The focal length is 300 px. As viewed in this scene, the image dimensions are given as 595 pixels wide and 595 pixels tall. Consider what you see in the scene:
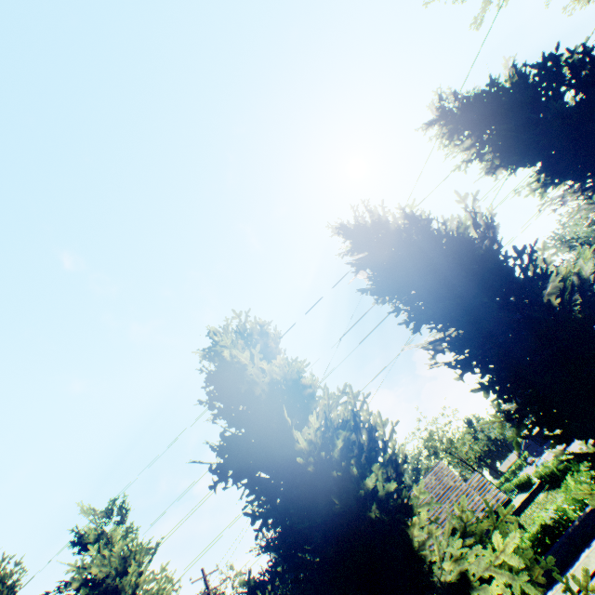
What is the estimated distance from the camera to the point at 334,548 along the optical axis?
4.89 metres

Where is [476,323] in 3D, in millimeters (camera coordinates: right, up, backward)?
(3471, -496, -5770)

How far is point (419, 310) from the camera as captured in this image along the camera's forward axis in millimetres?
7004

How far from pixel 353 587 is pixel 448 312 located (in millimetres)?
4981

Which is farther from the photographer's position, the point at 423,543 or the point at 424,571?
the point at 423,543

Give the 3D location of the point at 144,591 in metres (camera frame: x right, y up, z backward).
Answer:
(-3.40, -6.54, -6.61)

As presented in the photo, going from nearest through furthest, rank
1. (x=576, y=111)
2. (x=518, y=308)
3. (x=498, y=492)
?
(x=518, y=308) → (x=576, y=111) → (x=498, y=492)

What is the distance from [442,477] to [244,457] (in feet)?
82.6

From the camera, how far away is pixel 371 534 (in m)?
4.73

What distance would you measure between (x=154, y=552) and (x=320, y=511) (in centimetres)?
579

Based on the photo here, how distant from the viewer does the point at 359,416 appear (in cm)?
602

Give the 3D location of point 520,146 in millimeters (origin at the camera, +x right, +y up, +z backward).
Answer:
(6426, 4360, -8586)

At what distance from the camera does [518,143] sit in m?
8.52

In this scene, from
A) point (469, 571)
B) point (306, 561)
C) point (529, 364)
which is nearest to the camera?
point (469, 571)

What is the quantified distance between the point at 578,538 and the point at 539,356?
59.7 feet

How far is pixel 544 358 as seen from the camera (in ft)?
18.5

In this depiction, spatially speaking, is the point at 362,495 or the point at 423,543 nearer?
the point at 362,495

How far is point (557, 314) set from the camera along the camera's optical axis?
6.12m

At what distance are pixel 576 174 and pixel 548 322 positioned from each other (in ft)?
20.0

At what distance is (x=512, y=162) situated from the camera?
361 inches

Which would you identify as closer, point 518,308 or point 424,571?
point 424,571

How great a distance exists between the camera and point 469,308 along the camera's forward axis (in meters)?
6.25

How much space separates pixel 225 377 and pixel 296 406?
1.97 meters
